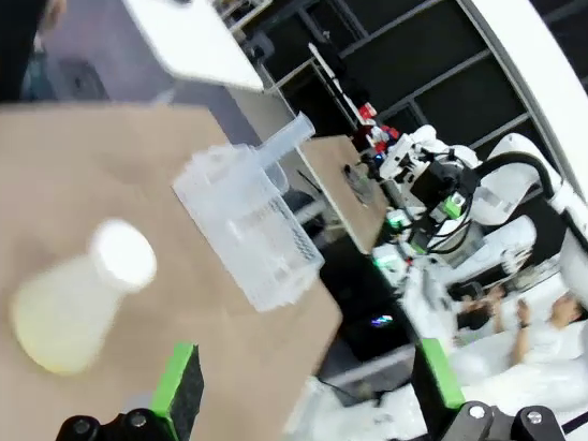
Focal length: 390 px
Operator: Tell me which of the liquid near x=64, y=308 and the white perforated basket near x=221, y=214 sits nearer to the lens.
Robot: liquid
